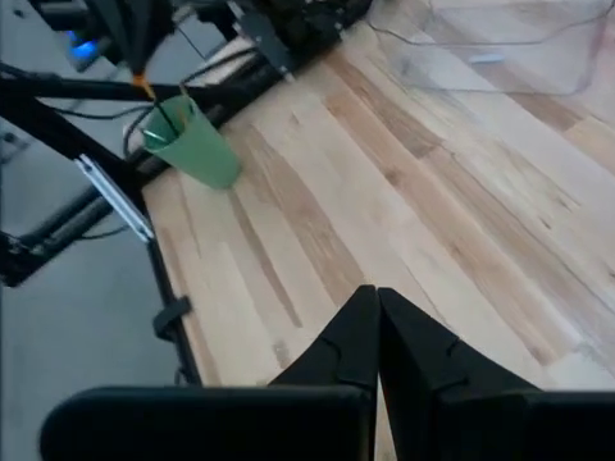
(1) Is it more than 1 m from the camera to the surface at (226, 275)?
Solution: No.
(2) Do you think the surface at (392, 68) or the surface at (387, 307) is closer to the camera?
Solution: the surface at (387, 307)
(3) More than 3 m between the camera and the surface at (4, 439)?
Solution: No.
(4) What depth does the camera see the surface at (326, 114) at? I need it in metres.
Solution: Around 0.601 m.
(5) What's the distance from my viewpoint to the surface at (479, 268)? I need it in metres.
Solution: About 0.410 m from the camera.
